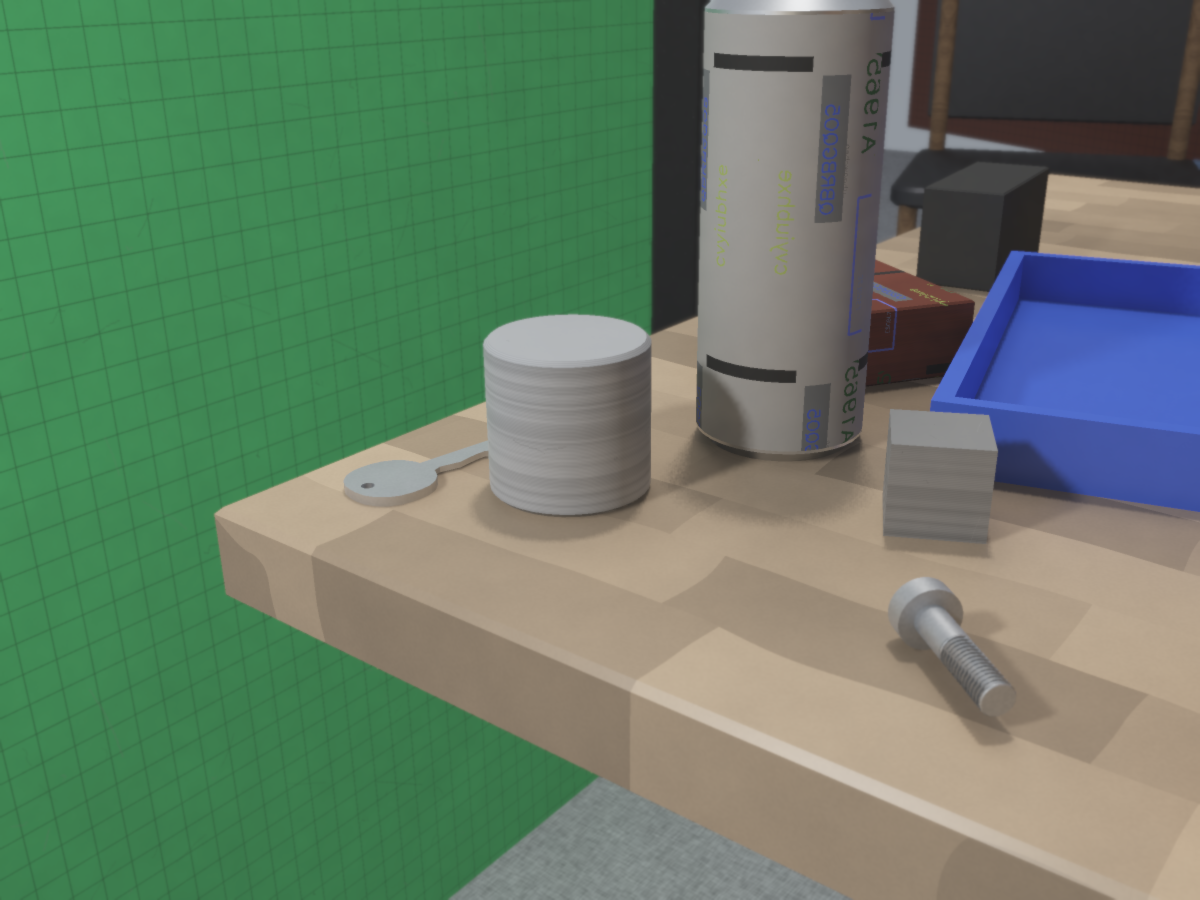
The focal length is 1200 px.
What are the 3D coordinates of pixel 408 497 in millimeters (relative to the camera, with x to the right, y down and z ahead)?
(-55, 14, 342)

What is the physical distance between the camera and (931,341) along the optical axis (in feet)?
1.417

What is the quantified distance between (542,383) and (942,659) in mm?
125

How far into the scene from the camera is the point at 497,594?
11.53 inches

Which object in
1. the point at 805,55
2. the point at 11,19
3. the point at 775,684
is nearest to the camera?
the point at 775,684

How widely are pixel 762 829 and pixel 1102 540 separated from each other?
0.134m

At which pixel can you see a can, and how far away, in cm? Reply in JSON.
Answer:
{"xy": [789, 221], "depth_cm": 33.6}

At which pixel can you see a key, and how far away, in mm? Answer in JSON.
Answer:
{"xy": [405, 477], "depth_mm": 352}

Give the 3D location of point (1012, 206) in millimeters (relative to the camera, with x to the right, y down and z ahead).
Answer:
(188, -111, 547)

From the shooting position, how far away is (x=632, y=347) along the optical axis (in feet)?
1.069

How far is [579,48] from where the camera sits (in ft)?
3.104

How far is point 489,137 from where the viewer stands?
2.918 feet

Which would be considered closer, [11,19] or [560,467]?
[560,467]

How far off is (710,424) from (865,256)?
69 millimetres

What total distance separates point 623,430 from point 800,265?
0.070 meters

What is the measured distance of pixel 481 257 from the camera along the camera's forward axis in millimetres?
912

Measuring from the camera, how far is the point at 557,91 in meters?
0.937

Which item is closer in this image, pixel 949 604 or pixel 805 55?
pixel 949 604

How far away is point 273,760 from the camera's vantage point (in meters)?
0.860
